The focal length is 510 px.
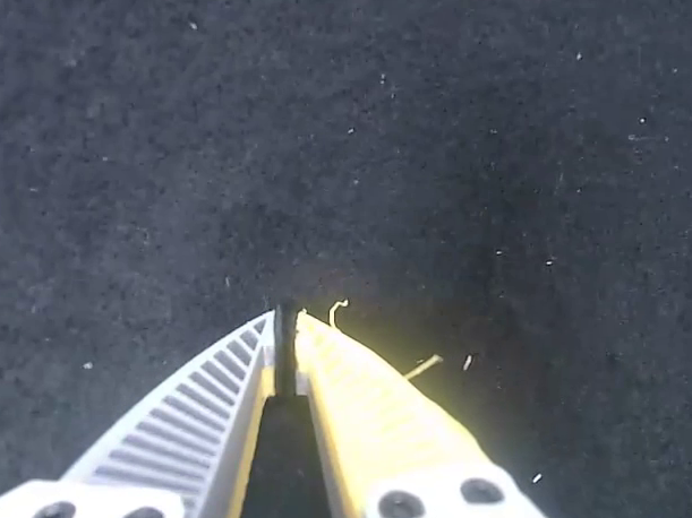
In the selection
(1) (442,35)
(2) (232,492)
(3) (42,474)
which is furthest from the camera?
(1) (442,35)

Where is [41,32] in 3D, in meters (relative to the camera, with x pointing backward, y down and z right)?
(-0.110, -0.049, -0.066)

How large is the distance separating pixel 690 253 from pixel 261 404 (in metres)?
0.136

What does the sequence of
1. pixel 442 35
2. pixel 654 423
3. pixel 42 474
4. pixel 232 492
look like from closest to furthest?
pixel 232 492 < pixel 42 474 < pixel 442 35 < pixel 654 423

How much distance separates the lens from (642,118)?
0.154m

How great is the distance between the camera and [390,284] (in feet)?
0.440

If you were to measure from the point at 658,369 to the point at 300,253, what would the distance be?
0.114 meters

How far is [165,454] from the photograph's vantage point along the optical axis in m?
0.086

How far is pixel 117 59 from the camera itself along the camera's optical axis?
4.51 inches

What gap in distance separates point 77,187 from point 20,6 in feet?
0.132

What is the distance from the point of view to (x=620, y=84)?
0.496ft

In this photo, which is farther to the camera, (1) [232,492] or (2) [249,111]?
(2) [249,111]

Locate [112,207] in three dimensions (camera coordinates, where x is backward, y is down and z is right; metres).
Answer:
(-0.116, -0.012, -0.053)

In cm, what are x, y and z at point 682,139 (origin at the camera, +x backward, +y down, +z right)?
(-15.8, -3.6, 10.1)

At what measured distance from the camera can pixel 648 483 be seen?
0.158 m

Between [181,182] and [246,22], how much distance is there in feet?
0.134

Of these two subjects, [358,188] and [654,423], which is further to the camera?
[654,423]

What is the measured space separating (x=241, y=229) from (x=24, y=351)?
2.15 inches

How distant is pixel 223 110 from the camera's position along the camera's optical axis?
12.1 cm

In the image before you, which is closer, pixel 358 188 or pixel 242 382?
pixel 242 382

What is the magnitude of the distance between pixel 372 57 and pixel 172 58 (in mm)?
48

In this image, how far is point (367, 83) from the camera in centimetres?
13.0

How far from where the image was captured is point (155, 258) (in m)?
0.119
